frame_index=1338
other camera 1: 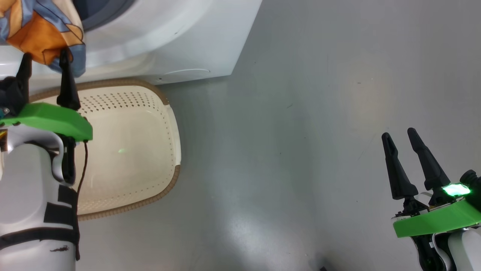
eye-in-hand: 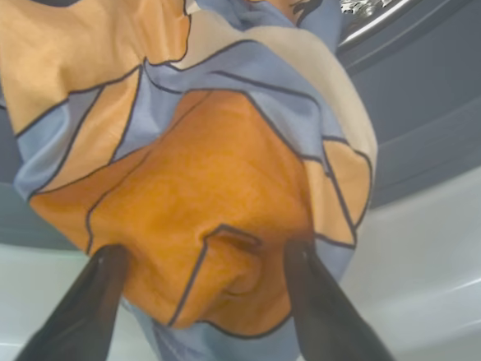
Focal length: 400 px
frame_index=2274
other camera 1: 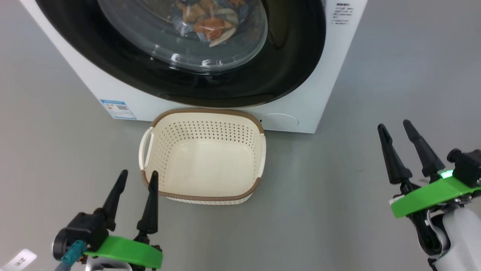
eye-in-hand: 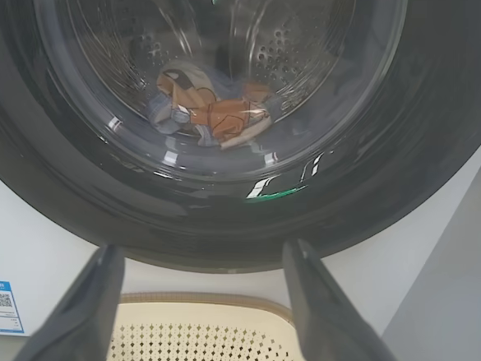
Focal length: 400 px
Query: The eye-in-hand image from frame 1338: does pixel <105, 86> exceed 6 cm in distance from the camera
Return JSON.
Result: {"value": true}
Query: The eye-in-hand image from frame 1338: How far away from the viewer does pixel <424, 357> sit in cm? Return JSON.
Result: {"value_cm": 15.9}
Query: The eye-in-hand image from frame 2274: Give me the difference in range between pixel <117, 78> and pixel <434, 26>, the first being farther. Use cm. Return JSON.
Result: {"value_cm": 6.6}
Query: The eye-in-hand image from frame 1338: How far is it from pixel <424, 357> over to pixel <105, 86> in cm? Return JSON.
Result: {"value_cm": 15.4}
